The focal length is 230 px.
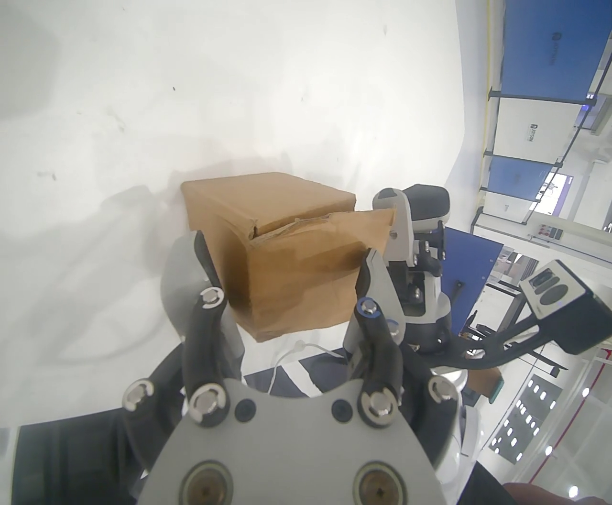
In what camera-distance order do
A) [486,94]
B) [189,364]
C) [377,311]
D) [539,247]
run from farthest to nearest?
[539,247] > [486,94] > [377,311] > [189,364]

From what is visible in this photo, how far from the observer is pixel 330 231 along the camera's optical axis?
0.379 feet

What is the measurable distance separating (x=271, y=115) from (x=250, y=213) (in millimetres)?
111

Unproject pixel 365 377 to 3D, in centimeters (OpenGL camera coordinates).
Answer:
(2.1, -3.8, -6.9)

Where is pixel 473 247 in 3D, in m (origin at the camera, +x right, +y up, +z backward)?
(0.469, 0.012, -0.592)

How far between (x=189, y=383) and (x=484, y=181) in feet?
18.981

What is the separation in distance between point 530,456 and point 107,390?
6.549 m

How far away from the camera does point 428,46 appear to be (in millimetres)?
295

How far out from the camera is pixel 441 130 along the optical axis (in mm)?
439

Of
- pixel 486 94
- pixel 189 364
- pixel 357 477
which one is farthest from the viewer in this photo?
pixel 486 94

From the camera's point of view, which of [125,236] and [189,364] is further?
[125,236]

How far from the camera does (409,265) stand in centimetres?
15.7

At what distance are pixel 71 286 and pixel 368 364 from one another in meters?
0.163

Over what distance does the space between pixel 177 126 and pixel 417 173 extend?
1.414 ft

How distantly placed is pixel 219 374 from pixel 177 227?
0.120 meters

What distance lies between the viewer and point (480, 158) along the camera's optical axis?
378.7 cm

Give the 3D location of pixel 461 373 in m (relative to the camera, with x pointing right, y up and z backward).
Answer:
(0.143, -0.106, -0.192)

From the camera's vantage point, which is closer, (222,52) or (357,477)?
(357,477)

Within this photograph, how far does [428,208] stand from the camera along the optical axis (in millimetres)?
229

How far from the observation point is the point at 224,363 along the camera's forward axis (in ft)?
0.242

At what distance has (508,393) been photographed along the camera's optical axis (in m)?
3.943

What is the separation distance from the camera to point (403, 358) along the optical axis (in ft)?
0.265

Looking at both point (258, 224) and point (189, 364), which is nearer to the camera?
point (189, 364)
